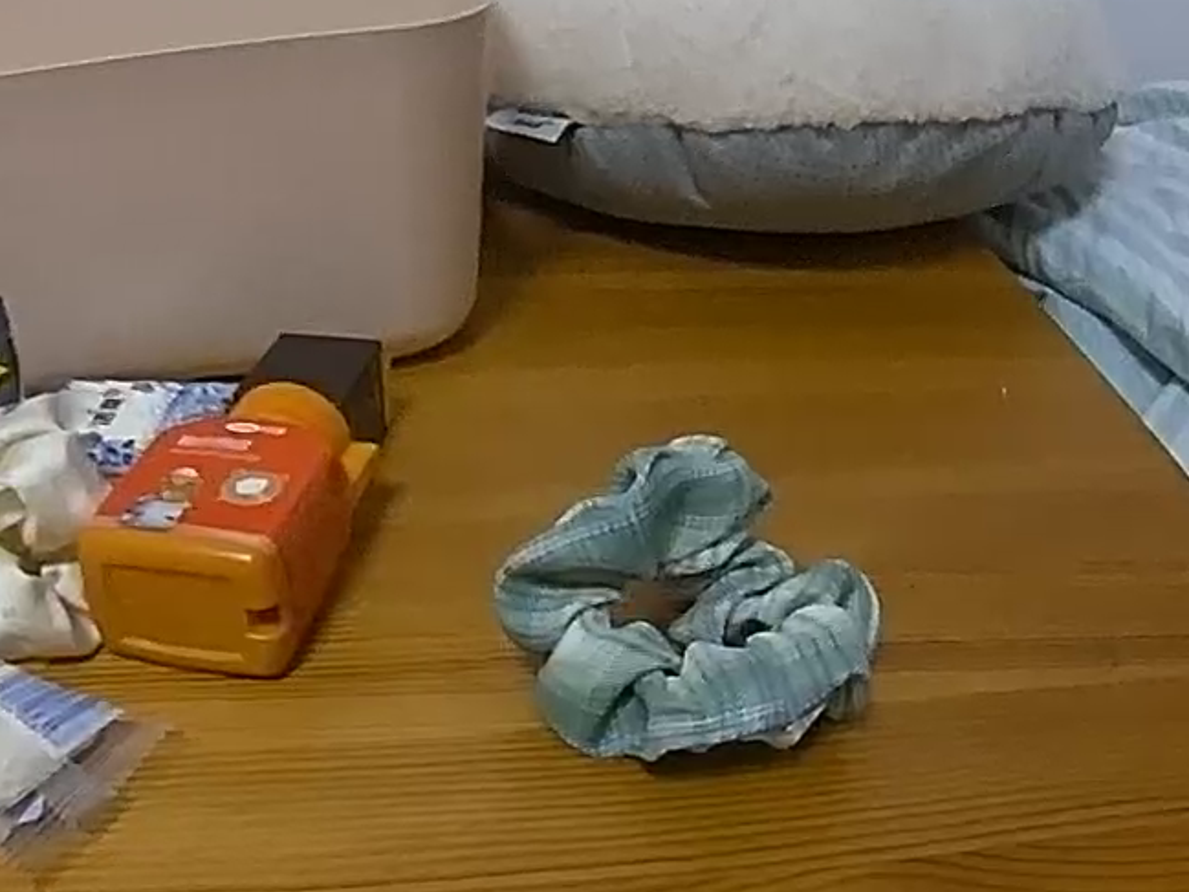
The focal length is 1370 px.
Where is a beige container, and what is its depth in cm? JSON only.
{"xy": [187, 147], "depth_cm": 36.6}
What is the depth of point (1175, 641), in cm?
33.3
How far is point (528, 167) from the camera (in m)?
0.51
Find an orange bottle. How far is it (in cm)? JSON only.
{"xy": [207, 559], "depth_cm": 30.2}
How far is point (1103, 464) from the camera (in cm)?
40.0
